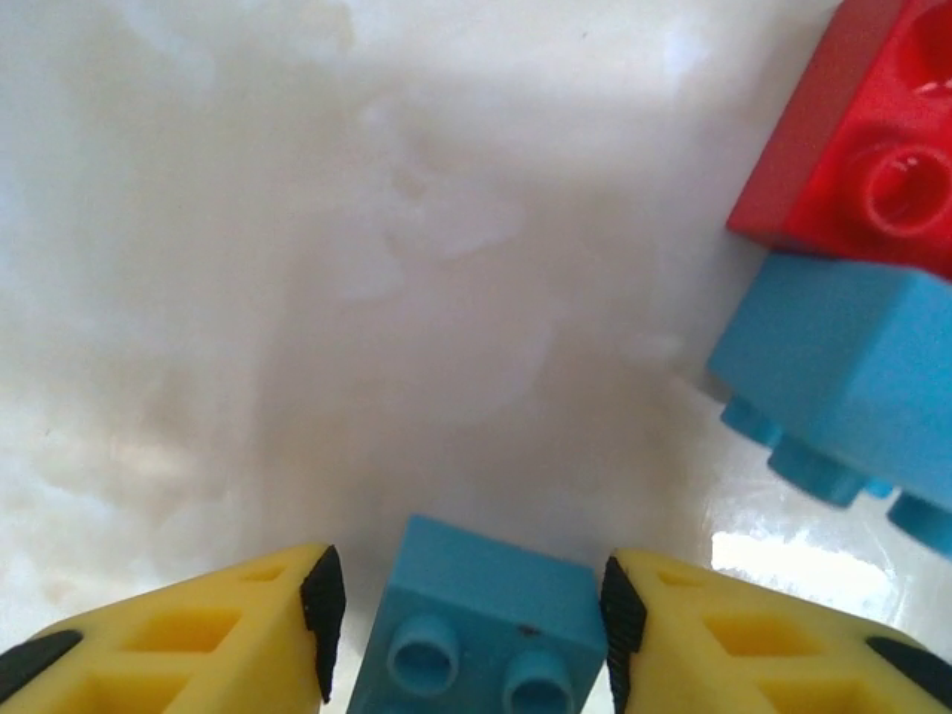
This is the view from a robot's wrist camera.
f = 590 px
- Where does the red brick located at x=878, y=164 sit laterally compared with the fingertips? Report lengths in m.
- 0.042 m right.
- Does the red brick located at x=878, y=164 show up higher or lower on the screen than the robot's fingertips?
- Higher.
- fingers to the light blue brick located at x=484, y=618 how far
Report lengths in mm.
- 15 mm.
